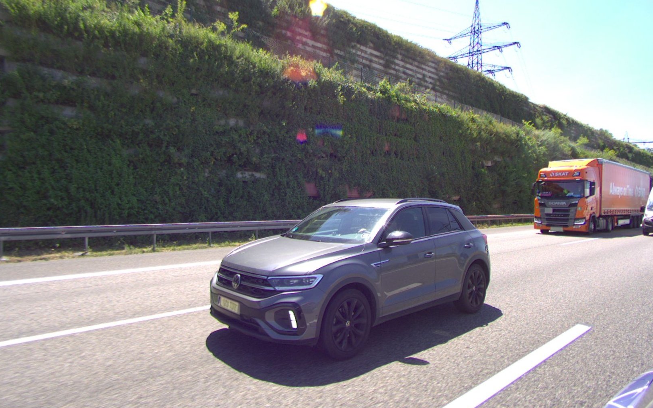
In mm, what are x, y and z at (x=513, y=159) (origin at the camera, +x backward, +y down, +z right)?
(-38276, -4018, 17282)

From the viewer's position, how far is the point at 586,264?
10.3 m

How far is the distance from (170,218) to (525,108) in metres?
55.6

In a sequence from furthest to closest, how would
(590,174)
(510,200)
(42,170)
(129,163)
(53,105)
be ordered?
(510,200), (590,174), (129,163), (53,105), (42,170)

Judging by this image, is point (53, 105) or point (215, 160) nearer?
point (53, 105)

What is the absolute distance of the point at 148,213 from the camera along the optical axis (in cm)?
1453

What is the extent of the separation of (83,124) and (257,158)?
7.17 metres

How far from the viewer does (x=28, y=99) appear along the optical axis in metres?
12.5

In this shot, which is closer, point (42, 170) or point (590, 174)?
point (42, 170)

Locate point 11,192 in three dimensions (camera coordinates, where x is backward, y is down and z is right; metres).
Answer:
(-11.97, -0.35, -9.94)

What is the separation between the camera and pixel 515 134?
39.5 meters

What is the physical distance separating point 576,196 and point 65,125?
23271 millimetres

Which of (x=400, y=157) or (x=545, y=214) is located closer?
(x=545, y=214)

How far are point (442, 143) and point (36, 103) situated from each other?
2608cm

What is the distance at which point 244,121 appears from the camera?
18977 millimetres

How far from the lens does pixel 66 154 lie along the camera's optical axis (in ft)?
42.4

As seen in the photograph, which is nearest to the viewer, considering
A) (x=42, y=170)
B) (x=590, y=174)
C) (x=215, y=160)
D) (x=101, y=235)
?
(x=101, y=235)

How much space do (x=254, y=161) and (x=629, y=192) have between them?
76.8 ft

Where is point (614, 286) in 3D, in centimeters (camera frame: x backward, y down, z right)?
(-758, 144, 520)

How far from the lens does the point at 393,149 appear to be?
27.0 metres

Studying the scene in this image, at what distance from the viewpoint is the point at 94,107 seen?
14125 mm

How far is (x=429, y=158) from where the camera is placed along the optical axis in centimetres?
2945

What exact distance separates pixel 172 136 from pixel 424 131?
19460 mm
